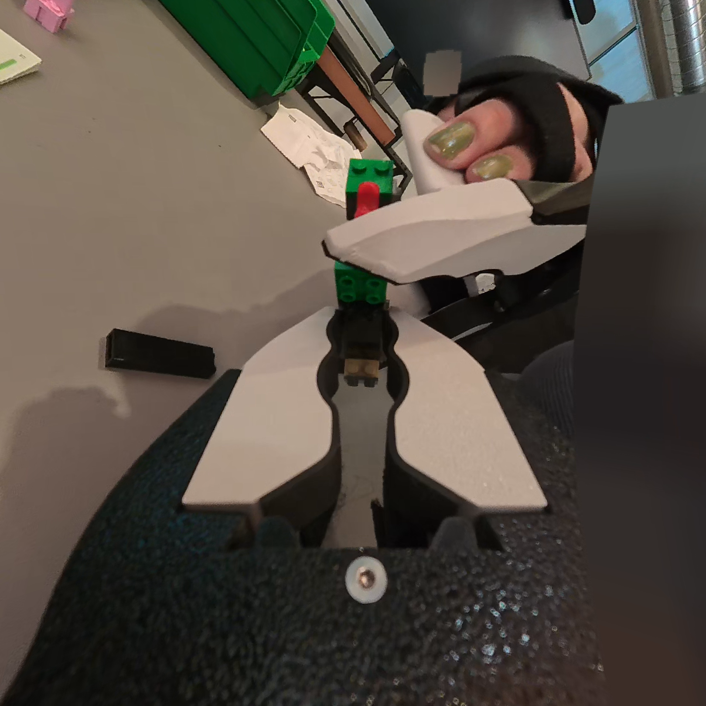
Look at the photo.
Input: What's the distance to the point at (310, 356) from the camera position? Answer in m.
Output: About 0.101 m
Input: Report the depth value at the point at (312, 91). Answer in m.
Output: About 2.595 m
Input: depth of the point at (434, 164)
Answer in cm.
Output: About 10.1 cm
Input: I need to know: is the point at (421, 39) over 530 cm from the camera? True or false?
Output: False
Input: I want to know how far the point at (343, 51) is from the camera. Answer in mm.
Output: About 675 mm
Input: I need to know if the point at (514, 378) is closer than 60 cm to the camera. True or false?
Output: True
